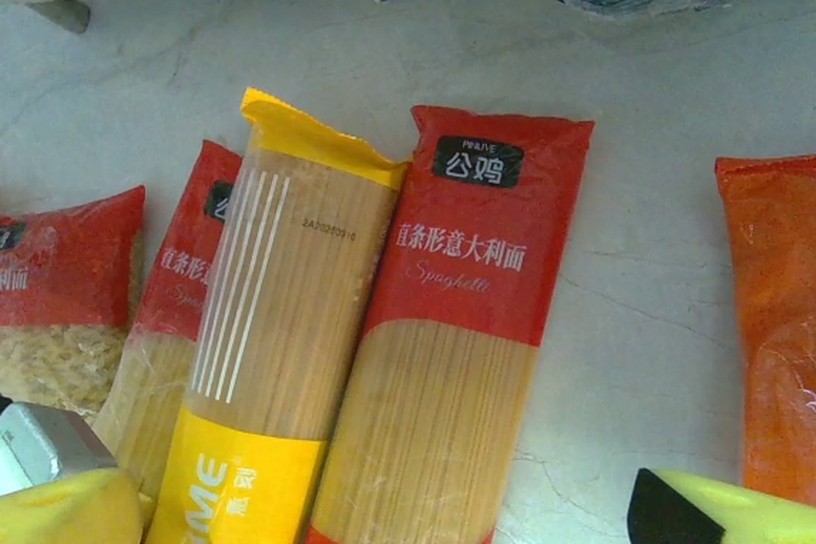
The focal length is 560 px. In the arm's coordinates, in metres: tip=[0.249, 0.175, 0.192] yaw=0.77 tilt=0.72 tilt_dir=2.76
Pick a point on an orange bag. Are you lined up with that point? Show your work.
Orange bag: at (781, 204)
Spot straight below the gripper: (511, 434)
Gap right in the picture ≈ 0.104 m
Gap up in the picture ≈ 0.083 m
Picture right, in the arm's axes = (cos(yaw), sin(yaw)) = (cos(0.77), sin(0.77)) = (0.718, 0.696)
Picture up, in the arm's axes = (-sin(yaw), cos(yaw)) = (-0.696, 0.718)
Move = gap right × picture right + gap up × picture up = 0.104 × (0.718, 0.696) + 0.083 × (-0.696, 0.718) = (0.017, 0.132) m
Target = tip + move = (0.249, 0.175) + (0.017, 0.132) = (0.266, 0.307) m
Length of the move = √(0.017² + 0.132²) = 0.133 m
Lined up (within 0.02 m)? 0.133 ≥ 0.02, so no
